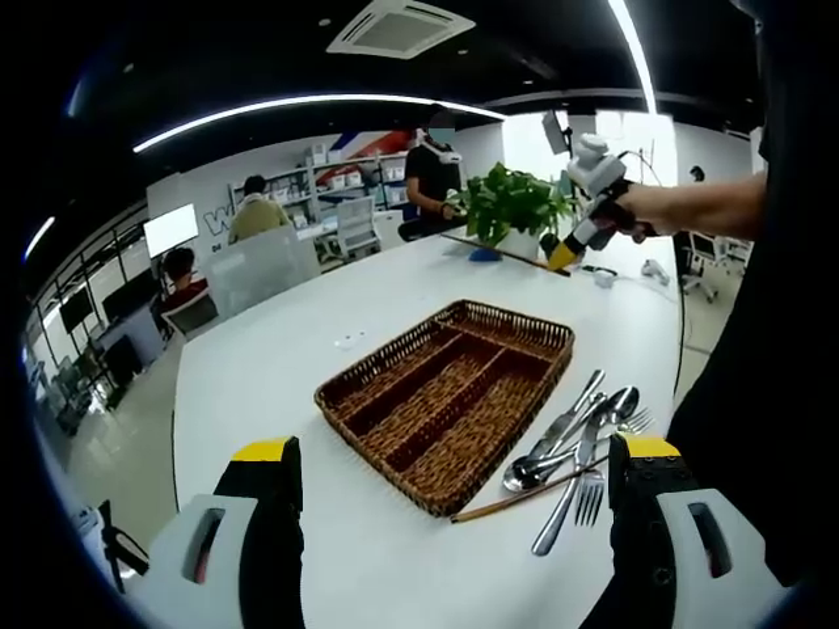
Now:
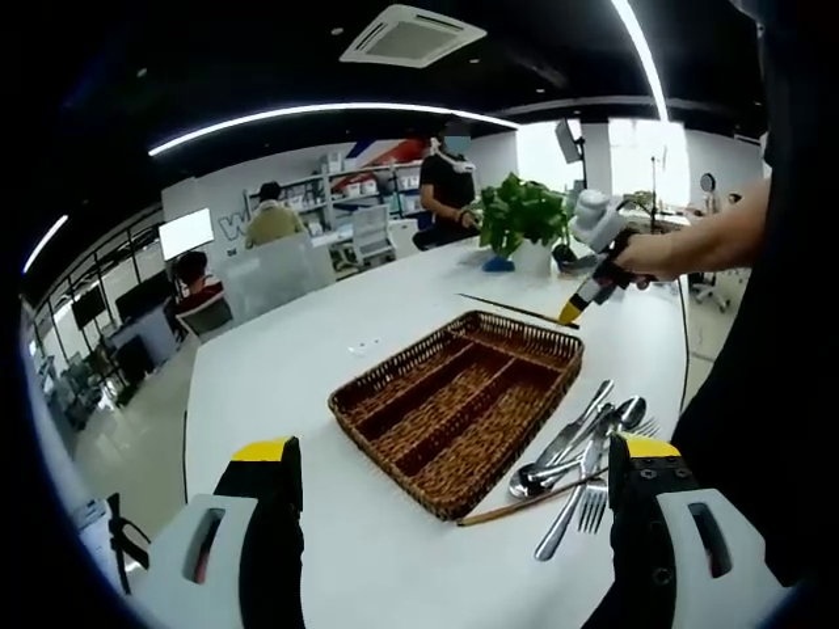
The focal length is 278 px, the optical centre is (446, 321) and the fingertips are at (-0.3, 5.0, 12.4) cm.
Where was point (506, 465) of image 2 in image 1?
[499, 459]
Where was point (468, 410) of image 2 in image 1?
[458, 403]
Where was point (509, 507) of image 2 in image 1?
[503, 501]
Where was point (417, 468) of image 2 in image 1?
[407, 463]
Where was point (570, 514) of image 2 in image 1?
[566, 507]
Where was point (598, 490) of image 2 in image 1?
[594, 482]
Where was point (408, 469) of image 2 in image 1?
[398, 465]
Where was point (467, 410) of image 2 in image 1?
[457, 403]
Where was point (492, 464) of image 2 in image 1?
[484, 458]
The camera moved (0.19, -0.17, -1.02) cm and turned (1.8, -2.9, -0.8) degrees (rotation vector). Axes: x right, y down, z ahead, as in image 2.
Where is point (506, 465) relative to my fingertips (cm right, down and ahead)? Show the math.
Match in image 1: (499, 459)
Lens distortion: too large to triangulate
Depth by eye ≈ 28.6 cm
Right of the camera ≈ 7.0 cm
Down from the camera ≈ 16.7 cm
Offset = (right, down, depth) - fingertips = (7.0, 16.7, 28.6) - (-0.3, 5.0, 12.4) = (7.3, 11.7, 16.2) cm
Would closing now pinch that exact spot? no
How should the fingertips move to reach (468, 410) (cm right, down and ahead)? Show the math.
Match in image 1: (458, 403)
Lens distortion: small
Without the rotation = (458, 403) rotated by (-1.8, 2.9, 0.8) degrees = (471, 413)
Disparity in x = 471 - 468 = 3 px, too small to triangulate
Depth by eye ≈ 35.9 cm
Right of the camera ≈ 3.0 cm
Down from the camera ≈ 11.9 cm
Offset = (right, down, depth) - fingertips = (3.0, 11.9, 35.9) - (-0.3, 5.0, 12.4) = (3.3, 6.9, 23.5) cm
Would closing now pinch that exact spot? no
